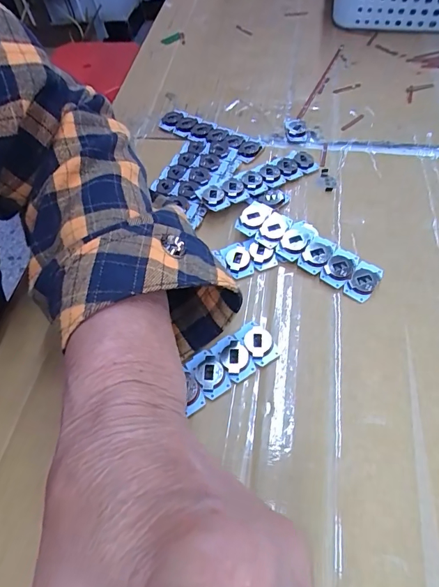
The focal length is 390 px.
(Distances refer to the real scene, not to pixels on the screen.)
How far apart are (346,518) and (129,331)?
5.62 inches

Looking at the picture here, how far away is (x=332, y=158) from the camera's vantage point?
340mm

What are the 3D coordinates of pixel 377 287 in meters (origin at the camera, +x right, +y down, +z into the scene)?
(0.107, -0.004, 0.265)

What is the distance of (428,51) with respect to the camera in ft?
1.370

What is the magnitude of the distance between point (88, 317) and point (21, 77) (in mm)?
140

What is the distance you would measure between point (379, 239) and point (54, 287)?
0.228 metres

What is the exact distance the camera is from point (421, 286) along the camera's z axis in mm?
268

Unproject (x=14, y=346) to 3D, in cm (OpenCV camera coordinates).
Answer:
(-14.3, 3.7, 27.4)

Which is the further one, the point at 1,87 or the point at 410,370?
the point at 410,370

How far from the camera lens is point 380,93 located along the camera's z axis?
39.9 centimetres

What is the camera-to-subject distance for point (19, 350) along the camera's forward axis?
0.271 metres

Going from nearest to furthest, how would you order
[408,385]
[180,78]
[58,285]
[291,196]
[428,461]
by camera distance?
[58,285], [428,461], [408,385], [291,196], [180,78]

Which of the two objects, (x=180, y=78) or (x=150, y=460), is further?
(x=180, y=78)

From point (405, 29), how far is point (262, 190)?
1.026 feet

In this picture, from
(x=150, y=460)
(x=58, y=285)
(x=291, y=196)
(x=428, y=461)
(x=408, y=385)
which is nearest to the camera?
(x=150, y=460)

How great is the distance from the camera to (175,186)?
1.069 ft

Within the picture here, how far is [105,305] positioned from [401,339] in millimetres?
180

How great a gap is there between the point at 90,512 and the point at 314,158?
308 mm

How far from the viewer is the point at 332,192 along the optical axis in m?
0.322

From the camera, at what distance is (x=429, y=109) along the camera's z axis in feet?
1.199

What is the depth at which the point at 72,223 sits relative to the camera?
0.208 metres

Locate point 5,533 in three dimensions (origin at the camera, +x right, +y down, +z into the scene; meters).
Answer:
(-0.109, 0.122, 0.199)

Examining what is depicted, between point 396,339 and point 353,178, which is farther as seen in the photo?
point 353,178
